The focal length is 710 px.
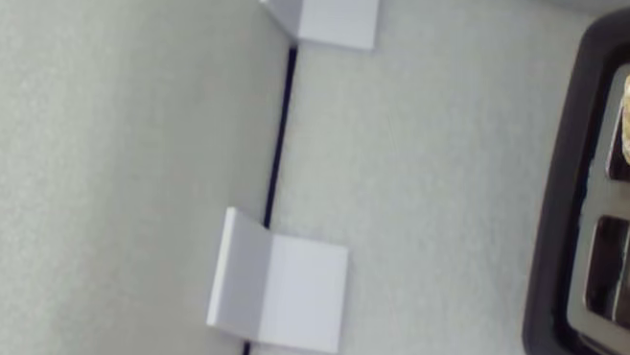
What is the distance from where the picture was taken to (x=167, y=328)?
0.401 metres

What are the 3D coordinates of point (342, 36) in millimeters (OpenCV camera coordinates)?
(22, -110, 556)

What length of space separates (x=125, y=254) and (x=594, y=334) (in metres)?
0.254

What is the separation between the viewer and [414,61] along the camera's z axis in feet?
1.851

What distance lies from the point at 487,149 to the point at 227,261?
229 mm

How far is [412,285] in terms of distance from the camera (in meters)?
0.508

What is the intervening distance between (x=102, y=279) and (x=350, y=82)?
0.855ft

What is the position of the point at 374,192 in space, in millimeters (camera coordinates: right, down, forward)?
(44, 11, 525)

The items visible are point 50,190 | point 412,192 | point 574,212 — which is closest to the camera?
point 50,190

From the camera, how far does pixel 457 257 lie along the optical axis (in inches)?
20.51

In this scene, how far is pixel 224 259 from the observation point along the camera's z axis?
0.442m

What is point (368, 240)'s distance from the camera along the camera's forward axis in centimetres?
51.3

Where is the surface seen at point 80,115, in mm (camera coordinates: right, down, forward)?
(-121, -32, 369)

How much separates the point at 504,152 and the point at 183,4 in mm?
270

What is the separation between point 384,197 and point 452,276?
0.074 metres

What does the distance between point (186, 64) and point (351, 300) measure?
7.69 inches

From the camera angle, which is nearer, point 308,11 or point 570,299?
point 570,299

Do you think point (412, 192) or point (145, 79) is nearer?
point (145, 79)

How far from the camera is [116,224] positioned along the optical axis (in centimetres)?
37.8

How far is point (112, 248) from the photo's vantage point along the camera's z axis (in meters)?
0.374

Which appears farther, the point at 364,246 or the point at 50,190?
the point at 364,246

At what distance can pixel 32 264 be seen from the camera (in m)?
0.337

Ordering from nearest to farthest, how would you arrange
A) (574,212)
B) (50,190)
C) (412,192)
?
(50,190)
(574,212)
(412,192)
